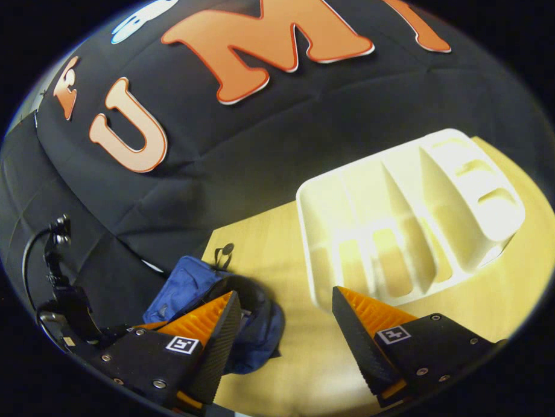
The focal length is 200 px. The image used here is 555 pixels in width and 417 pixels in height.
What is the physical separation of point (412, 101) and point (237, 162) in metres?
0.498

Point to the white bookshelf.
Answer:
(406,211)

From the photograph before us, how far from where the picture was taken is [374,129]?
1.304 feet

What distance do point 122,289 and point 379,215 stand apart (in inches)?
50.42

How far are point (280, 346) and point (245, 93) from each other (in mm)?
591

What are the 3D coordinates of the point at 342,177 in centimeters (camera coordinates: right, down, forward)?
(12.3, -6.6, 34.3)

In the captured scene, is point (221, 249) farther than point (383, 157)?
Yes

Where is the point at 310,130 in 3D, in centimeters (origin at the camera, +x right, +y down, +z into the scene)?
(7.9, -21.1, 42.2)

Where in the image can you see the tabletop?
[491, 301]

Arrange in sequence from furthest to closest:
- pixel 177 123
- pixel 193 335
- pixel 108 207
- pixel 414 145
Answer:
pixel 108 207 → pixel 177 123 → pixel 414 145 → pixel 193 335

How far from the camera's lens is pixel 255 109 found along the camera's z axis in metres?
0.378

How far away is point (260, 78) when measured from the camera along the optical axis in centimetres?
31.2

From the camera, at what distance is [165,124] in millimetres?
395

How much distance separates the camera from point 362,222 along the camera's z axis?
1.327 ft

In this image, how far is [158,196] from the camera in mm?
590

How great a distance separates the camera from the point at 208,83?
31.8 cm

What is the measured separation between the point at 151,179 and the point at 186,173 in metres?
0.148

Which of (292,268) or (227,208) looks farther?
(227,208)

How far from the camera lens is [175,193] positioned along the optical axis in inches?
24.06
